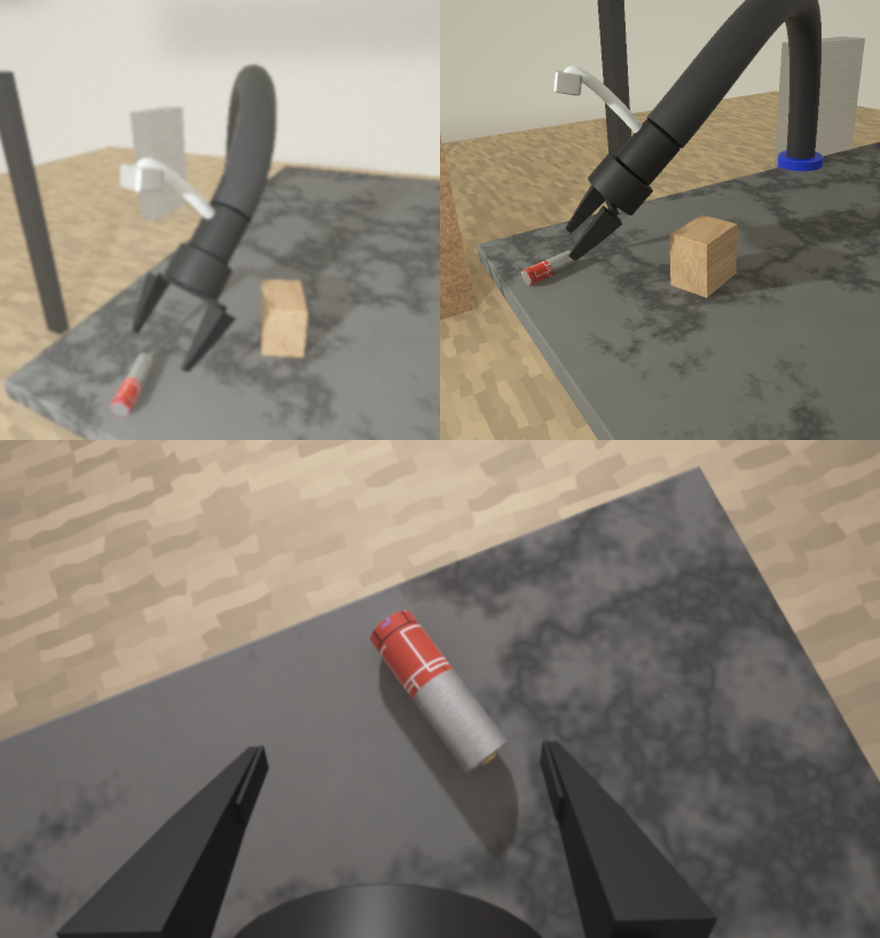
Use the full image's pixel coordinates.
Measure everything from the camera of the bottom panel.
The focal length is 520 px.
The range from the camera to the battery near x=438, y=690 is 20.6 centimetres.
Of the spot at pixel x=715, y=530 and the spot at pixel x=811, y=523, the one farther from the camera is the spot at pixel x=811, y=523.
The camera sees the spot at pixel x=856, y=659 at a depth of 103.9 centimetres.
From where the picture was taken, the spot at pixel x=398, y=698 is about 22.9 centimetres away.
